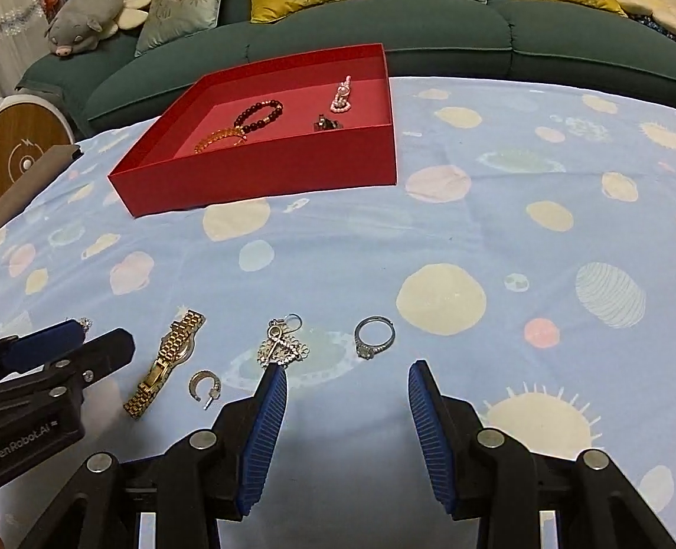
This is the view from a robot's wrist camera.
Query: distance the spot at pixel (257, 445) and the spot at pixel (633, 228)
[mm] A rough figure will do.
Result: 261mm
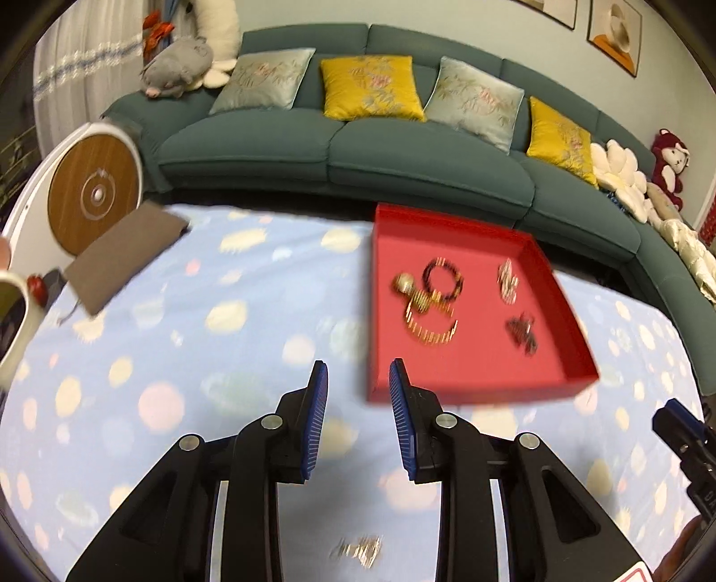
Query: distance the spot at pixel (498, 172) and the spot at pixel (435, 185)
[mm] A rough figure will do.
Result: 236mm
